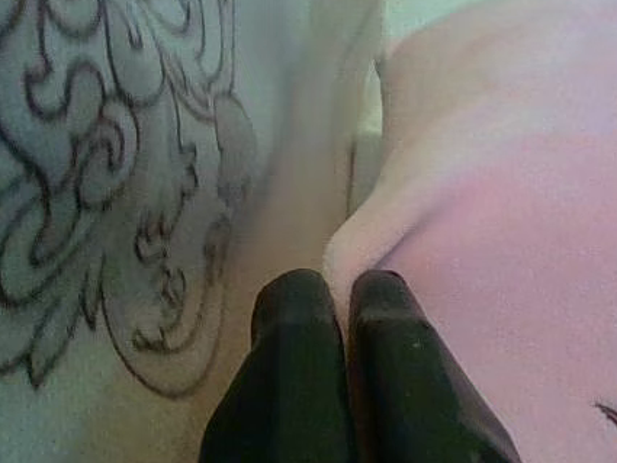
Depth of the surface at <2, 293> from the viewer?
Roughly 7.7 centimeters.
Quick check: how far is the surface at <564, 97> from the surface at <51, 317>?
Roughly 13.0 centimeters in a straight line.
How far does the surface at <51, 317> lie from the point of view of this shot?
Around 8.6 centimeters.
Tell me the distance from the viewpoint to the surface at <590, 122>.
About 14.5 centimeters.
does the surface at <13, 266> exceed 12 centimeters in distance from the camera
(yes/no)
no
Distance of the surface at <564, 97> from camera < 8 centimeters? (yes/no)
no
